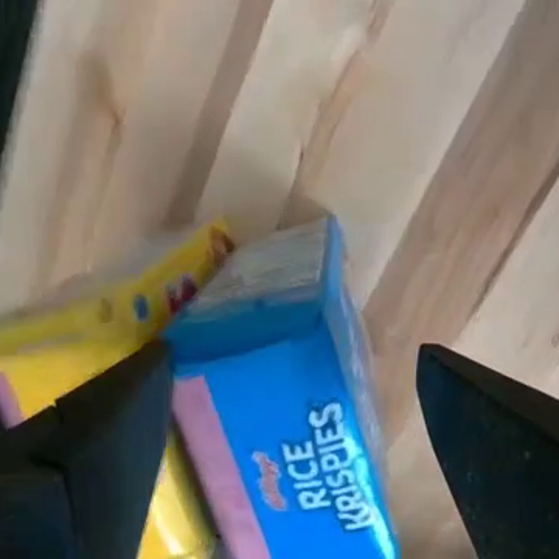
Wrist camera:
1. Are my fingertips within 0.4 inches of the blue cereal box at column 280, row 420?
No
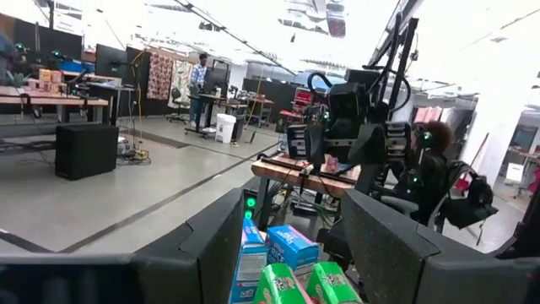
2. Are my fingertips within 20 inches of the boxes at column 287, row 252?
Yes
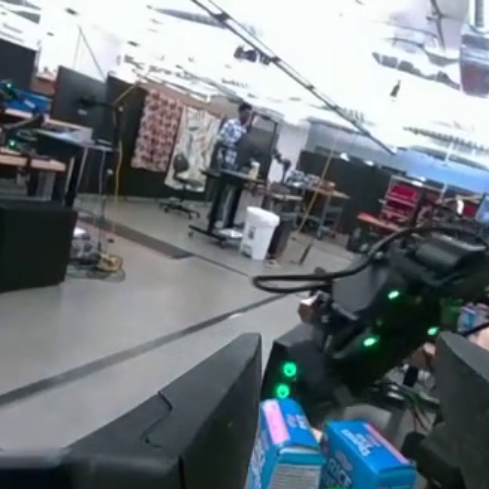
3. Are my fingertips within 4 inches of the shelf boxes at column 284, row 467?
No
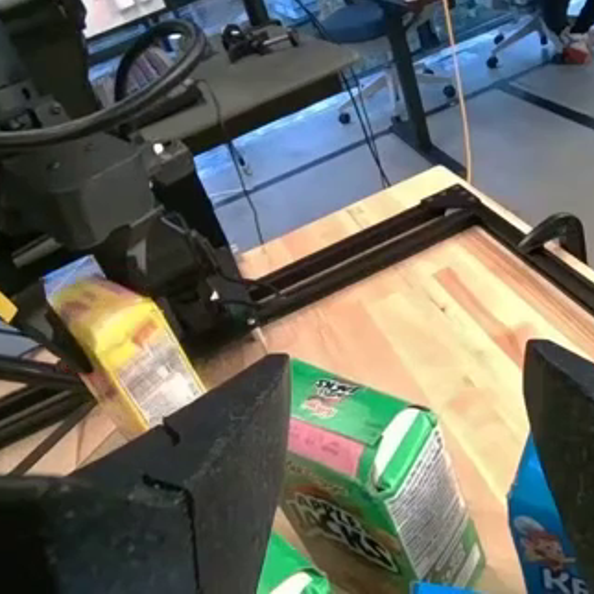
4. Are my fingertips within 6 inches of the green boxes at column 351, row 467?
Yes
